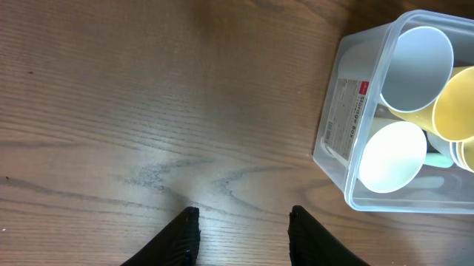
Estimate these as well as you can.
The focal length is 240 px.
**Is the container at (438, 192) rightward of where the gripper currently is?**
Yep.

**How much more must the gripper move forward for its fingers to be level with the container at (438, 192) (cm)?**
24 centimeters.

**fingertips to the white cup at (394, 155), forward component along the approach axis only (cm)?**
14 centimeters.

**By how much, and which way, is the white cup at (394, 155) off to the side of the gripper (cm)?**
Right 16 centimeters.

